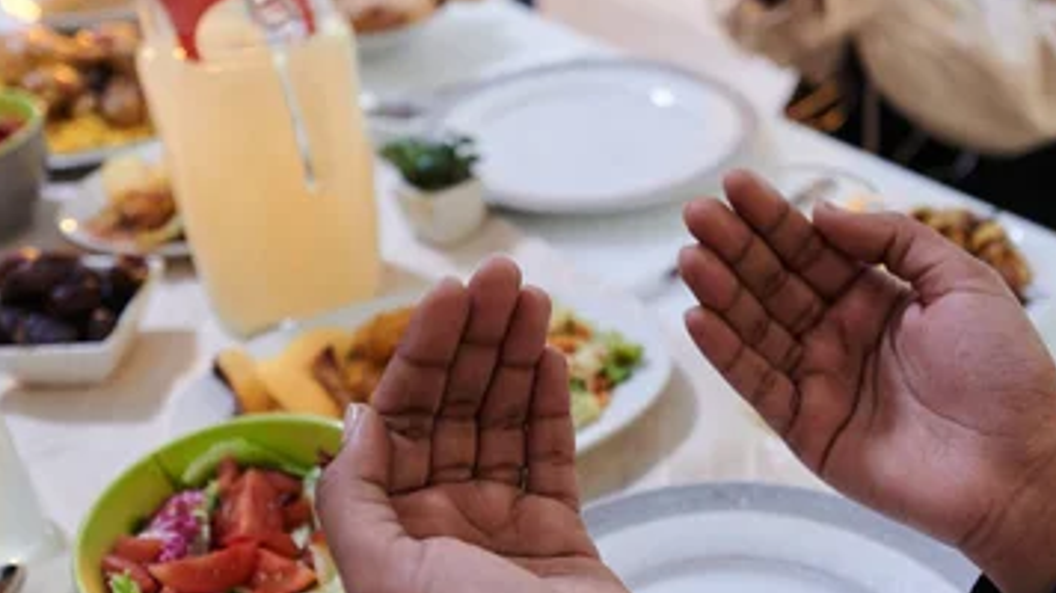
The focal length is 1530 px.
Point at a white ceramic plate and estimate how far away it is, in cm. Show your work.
Location: (591, 306)
Edges: (176, 395), (668, 354)
Apparent size = sqrt((668 - 176)**2 + (395 - 354)**2) = 494 px
True size ~ 27.4 cm
Depth = focal length * true size / apparent size = 1530 * 27.4 / 494 = 84.9 cm
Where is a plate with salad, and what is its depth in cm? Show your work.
Location: (378, 330)
Edges: (188, 383), (668, 354)
Apparent size = sqrt((668 - 188)**2 + (383 - 354)**2) = 481 px
True size ~ 26.4 cm
Depth = focal length * true size / apparent size = 1530 * 26.4 / 481 = 84.0 cm
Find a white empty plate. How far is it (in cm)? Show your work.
Location: (600, 134)
Edges: (443, 126), (754, 128)
Apparent size = sqrt((754 - 443)**2 + (128 - 126)**2) = 311 px
True size ~ 22.6 cm
Depth = focal length * true size / apparent size = 1530 * 22.6 / 311 = 111.2 cm
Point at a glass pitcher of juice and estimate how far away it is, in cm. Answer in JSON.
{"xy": [256, 111], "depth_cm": 86.1}
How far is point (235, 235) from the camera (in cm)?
90.3
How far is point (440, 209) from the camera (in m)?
0.998
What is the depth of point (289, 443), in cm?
76.1
